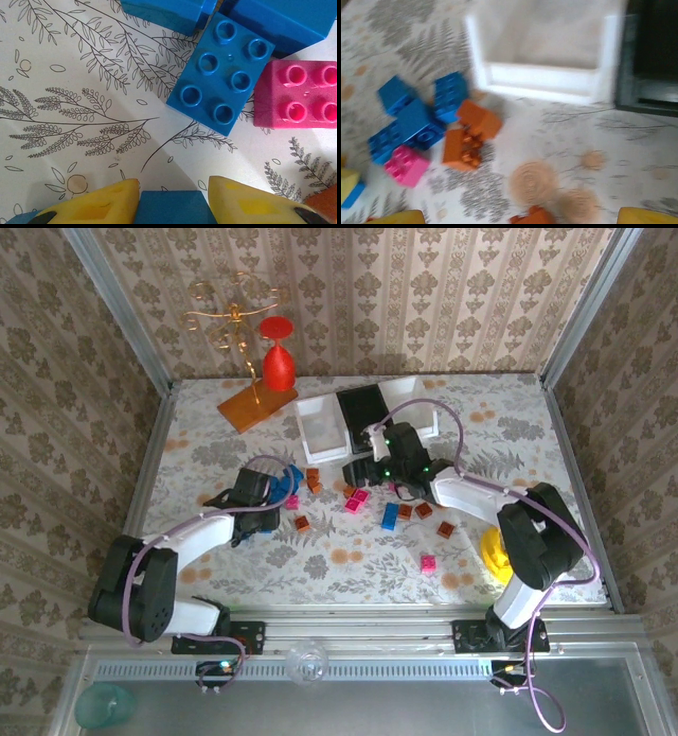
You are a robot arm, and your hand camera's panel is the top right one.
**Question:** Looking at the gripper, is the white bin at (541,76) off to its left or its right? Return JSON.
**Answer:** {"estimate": "right"}

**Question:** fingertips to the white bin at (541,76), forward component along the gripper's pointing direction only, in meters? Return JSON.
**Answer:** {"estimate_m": 0.129}

